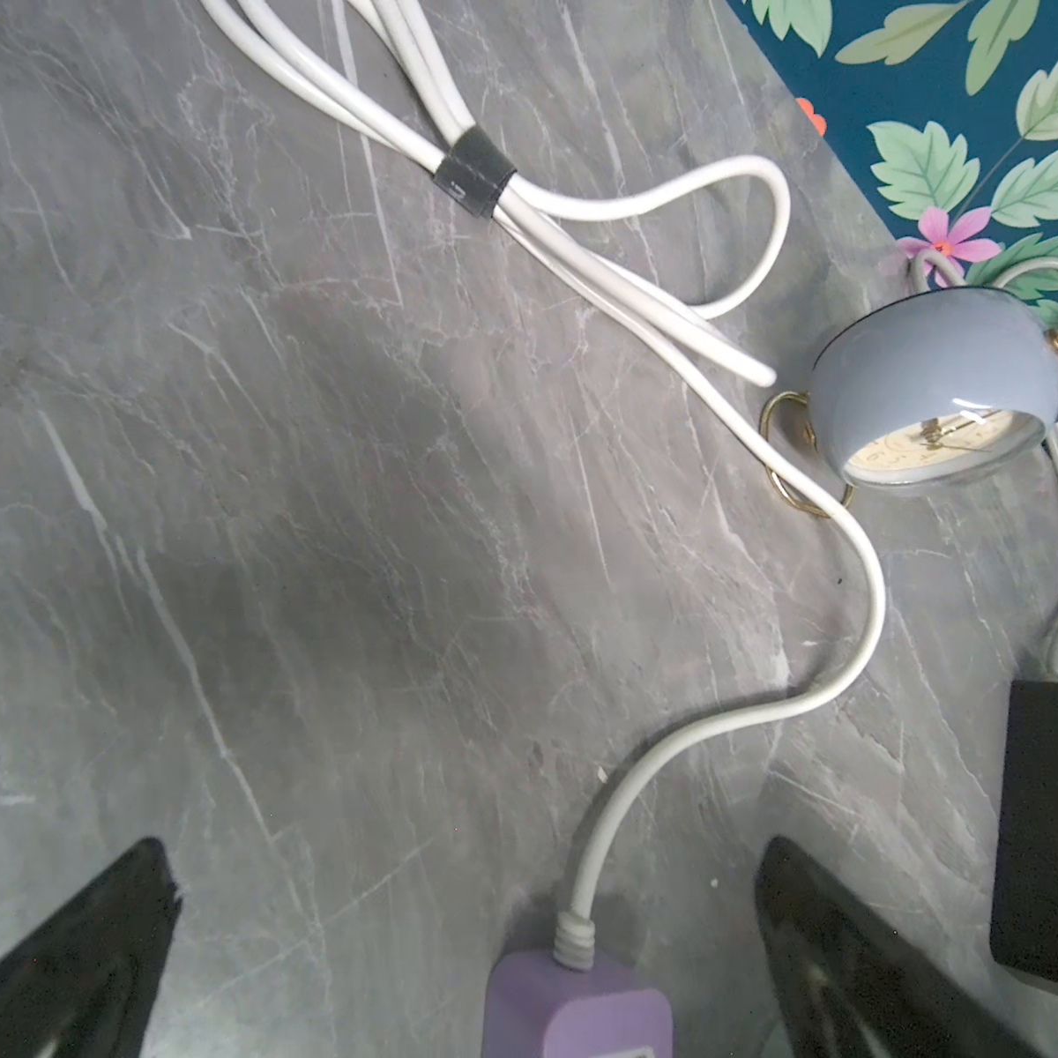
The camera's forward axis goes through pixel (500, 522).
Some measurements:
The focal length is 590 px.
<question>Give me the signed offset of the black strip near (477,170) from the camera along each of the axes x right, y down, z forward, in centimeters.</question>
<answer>(0.1, -12.5, 21.8)</answer>
